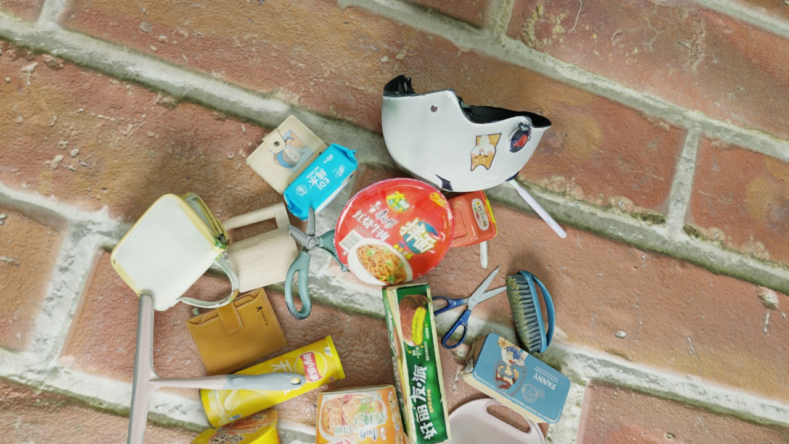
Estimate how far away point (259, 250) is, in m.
0.849
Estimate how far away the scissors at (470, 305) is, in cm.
97.4
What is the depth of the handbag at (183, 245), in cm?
84.7
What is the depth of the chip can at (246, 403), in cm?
87.8
